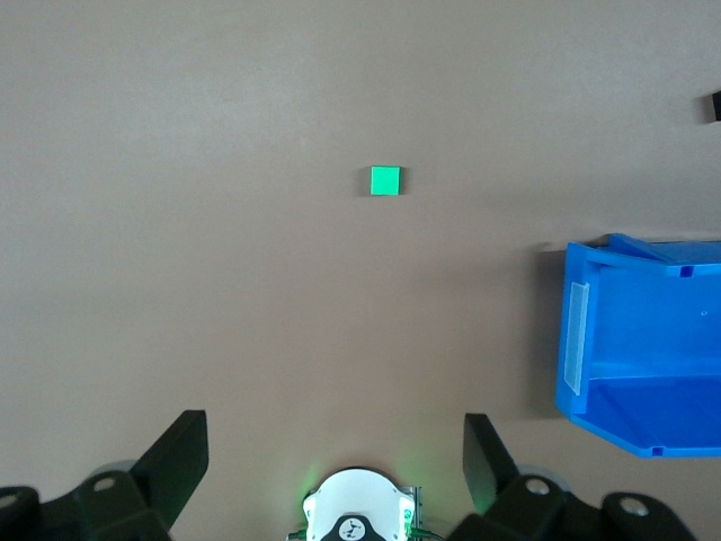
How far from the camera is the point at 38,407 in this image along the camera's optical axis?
729mm

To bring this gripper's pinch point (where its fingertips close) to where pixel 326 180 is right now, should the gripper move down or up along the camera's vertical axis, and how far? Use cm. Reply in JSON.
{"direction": "up", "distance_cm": 19.0}

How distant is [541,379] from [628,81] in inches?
16.51

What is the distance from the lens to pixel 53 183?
2.023ft

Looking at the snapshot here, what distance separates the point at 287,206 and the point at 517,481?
53.7 cm

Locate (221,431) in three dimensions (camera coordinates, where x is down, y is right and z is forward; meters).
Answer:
(0.259, -0.236, 0.721)

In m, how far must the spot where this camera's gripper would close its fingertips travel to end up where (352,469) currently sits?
0.618

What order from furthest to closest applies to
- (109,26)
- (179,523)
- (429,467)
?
(179,523) → (429,467) → (109,26)

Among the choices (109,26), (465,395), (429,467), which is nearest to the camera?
(109,26)

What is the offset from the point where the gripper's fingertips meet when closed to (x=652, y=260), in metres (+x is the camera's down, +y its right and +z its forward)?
(-0.078, 0.330, 0.314)

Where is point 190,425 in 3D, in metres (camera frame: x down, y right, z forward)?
(0.048, -0.055, 0.138)

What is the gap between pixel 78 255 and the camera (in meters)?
0.646

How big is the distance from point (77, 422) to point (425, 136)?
73.0 centimetres

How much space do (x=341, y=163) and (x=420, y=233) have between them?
0.143 meters

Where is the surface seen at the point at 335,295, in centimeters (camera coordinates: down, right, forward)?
(3.0, -4.1, 64.0)

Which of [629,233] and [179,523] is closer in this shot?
[629,233]

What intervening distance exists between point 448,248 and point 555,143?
192 millimetres

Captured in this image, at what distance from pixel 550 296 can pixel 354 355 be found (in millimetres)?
298

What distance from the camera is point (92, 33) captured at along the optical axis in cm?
55.6

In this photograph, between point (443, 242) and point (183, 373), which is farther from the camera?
point (183, 373)

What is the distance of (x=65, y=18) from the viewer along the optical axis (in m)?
0.553

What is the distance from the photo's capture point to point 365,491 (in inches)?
28.31

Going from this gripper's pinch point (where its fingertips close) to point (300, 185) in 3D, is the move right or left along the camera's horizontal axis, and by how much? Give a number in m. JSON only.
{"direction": "left", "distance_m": 0.076}

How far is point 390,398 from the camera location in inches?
26.92

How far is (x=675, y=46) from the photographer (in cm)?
52.1

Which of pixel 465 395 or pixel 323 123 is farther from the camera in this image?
pixel 465 395

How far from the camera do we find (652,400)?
1.991 ft
